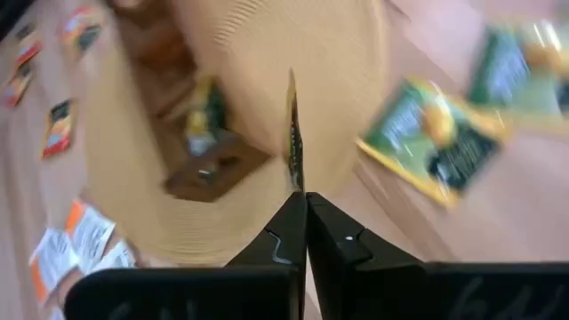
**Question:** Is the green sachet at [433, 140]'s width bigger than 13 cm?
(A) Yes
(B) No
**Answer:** (B)

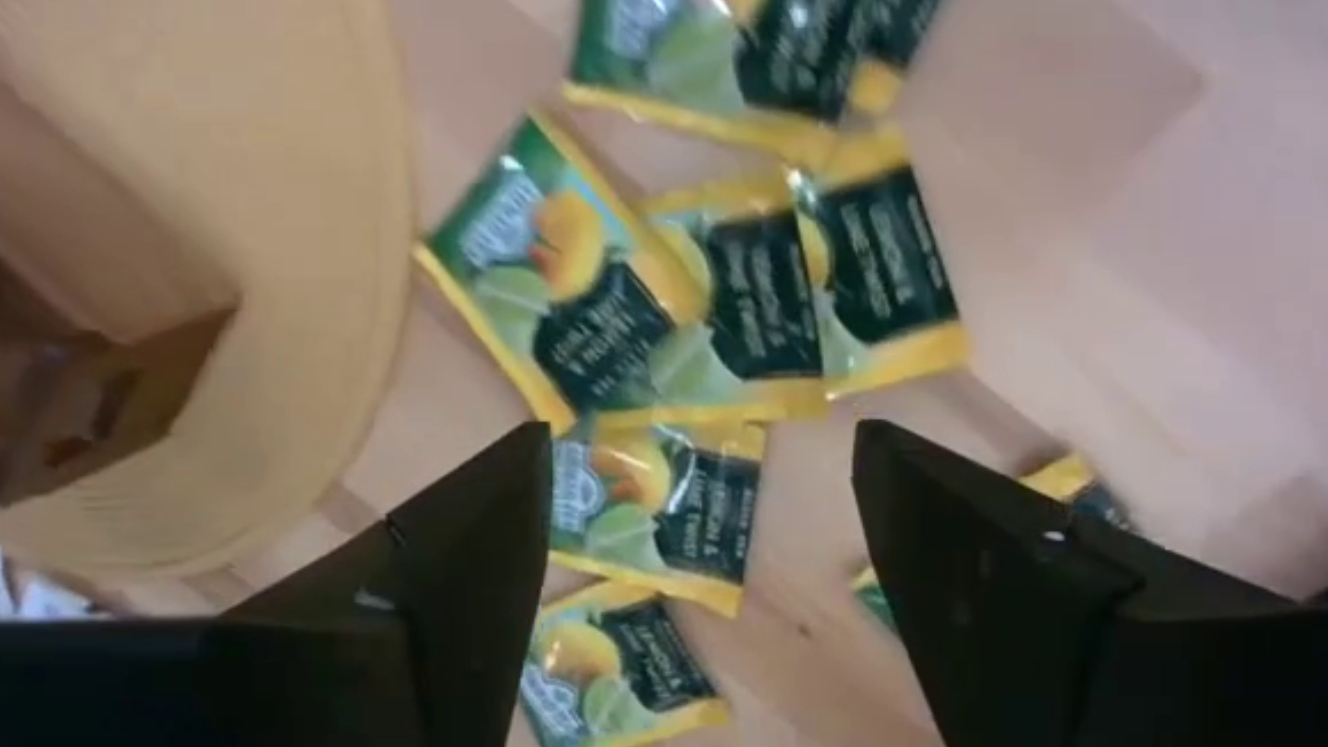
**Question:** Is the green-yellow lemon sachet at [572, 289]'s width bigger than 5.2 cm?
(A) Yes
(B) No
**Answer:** (A)

